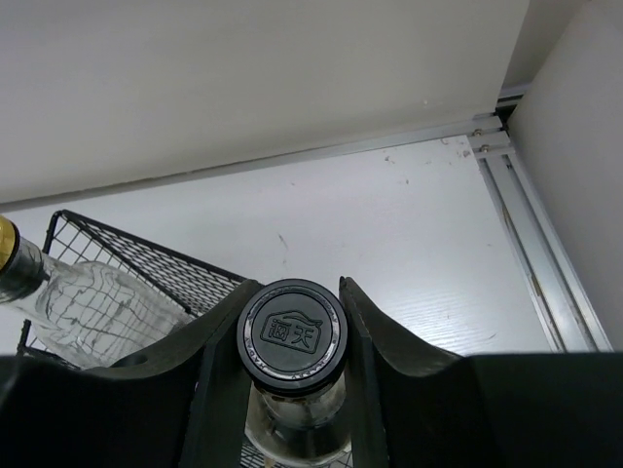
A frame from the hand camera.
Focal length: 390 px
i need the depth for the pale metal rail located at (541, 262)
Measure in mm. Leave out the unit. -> 431
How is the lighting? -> The lighting is soft and rather dim, with a faint shine on the white surface.
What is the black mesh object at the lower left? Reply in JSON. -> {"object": "wire basket"}
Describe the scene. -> A dark gripper is positioned around a glass container with a dark round lid, seen from above. A black wire basket sits beneath, with another clear glass vessel lying at the left. Behind them are a scuffed white surface, pale panels and a metal track at the right.
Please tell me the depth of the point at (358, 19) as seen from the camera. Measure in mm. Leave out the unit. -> 412
